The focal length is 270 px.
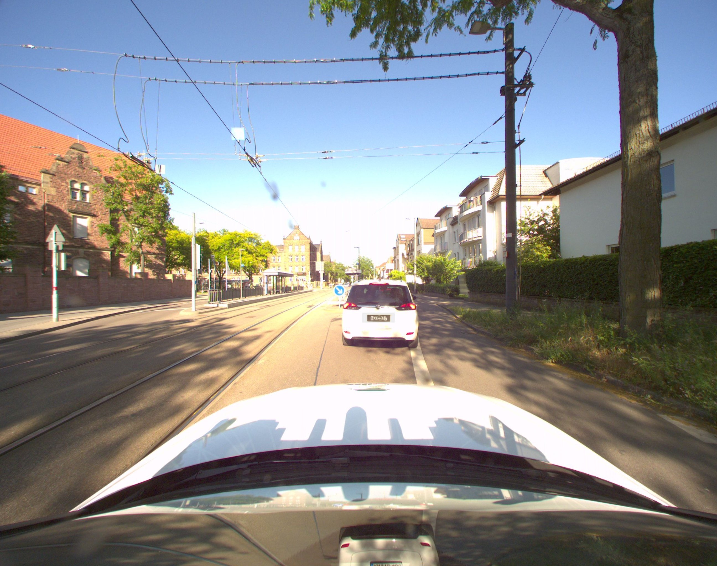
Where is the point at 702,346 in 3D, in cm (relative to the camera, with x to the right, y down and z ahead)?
(486, 93, 385)

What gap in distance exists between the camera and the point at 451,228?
34.3 m

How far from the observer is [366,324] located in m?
5.96

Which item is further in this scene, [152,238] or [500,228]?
[152,238]

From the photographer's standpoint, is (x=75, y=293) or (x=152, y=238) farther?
(x=152, y=238)

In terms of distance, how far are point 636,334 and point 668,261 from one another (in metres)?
4.16

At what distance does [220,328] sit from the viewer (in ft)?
31.8

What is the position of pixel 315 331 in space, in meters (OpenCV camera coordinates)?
(-1.55, 1.58, 8.60)

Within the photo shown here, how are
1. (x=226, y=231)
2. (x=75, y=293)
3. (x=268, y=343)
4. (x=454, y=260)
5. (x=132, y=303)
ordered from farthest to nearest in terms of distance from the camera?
1. (x=226, y=231)
2. (x=454, y=260)
3. (x=132, y=303)
4. (x=75, y=293)
5. (x=268, y=343)

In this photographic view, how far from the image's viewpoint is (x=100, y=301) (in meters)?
20.1

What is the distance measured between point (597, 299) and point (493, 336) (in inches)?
97.9

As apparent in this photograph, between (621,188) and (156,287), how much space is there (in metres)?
33.9

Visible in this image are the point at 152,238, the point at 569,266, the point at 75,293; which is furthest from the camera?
the point at 152,238

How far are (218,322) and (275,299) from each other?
16.9 m

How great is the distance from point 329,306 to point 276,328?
276 inches

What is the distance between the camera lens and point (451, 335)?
783 cm

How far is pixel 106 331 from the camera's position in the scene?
9.38 meters

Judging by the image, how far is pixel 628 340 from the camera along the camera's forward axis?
4.54 meters

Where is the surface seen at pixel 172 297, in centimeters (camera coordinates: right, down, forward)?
(-2121, 178, 2975)

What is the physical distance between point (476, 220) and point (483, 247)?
3112 mm

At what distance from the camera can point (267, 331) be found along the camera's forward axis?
8.77 meters

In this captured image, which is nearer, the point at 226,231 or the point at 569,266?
the point at 569,266

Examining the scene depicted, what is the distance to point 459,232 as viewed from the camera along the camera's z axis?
102 ft
